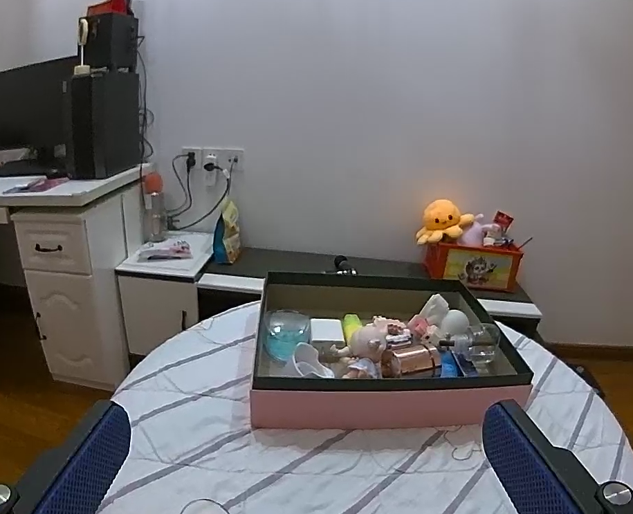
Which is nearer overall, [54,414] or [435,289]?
[435,289]

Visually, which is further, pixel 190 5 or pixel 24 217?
pixel 190 5

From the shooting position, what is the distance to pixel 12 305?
5.934 ft

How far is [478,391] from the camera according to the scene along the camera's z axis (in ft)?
1.237

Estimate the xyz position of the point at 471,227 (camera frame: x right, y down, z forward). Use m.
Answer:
(0.547, -0.109, 1.437)

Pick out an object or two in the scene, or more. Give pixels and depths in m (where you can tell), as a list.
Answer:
- white desk (37, 203): 1.105 m
- white block (328, 328): 0.498 m
- shallow pink-sided box (389, 410): 0.376 m
- monitor (26, 116): 1.379 m
- copper-coloured cylinder (410, 360): 0.420 m
- blue-tinted clear dome (287, 332)

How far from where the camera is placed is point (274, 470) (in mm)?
325

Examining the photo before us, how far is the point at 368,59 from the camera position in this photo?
56.34 inches

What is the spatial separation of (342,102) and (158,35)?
0.771 meters

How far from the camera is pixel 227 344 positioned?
499 mm

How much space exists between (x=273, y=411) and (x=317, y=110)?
4.351ft

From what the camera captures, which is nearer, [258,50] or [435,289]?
[435,289]

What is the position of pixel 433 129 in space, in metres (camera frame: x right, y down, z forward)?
(0.436, -0.476, 1.501)

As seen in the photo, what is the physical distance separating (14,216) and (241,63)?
0.965 meters

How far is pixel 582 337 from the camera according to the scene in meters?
1.744

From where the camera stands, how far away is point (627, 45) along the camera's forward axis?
1.292m

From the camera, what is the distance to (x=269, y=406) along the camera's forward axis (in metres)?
0.367

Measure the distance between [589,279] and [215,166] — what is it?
168.3 cm
